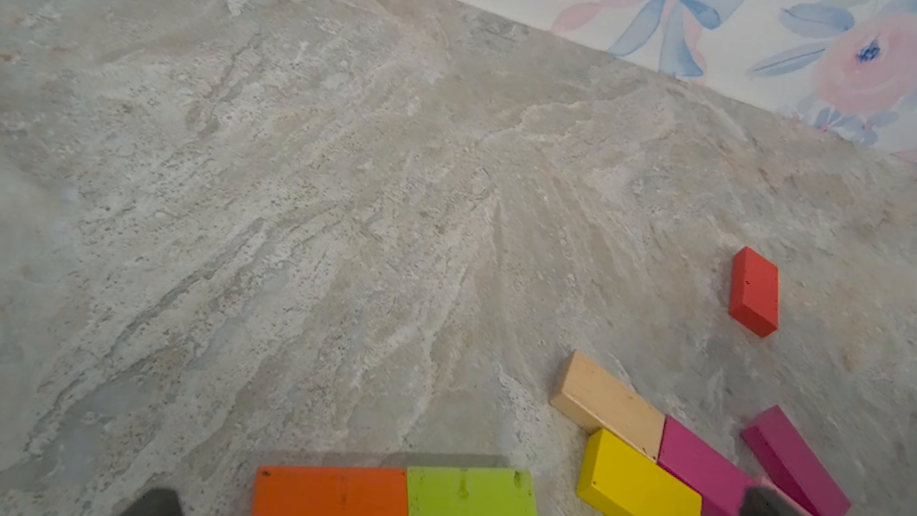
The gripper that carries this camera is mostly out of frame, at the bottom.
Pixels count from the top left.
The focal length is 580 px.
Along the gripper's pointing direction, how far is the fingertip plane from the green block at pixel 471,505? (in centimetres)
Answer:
9.8 cm
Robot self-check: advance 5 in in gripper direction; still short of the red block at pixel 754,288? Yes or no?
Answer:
Yes
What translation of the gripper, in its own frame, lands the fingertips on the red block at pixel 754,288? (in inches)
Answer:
Right: 8.1 in, then down: 6.3 in, then forward: 10.6 in
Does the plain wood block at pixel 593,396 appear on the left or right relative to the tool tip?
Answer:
Right
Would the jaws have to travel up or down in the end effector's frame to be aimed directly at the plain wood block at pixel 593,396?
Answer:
Down
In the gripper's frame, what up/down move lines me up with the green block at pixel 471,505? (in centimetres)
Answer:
Down: 13.6 cm
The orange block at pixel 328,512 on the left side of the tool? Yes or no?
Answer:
Yes
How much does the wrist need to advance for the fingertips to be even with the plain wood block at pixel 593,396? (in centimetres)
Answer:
15.9 cm
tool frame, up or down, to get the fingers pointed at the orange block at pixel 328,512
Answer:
Down
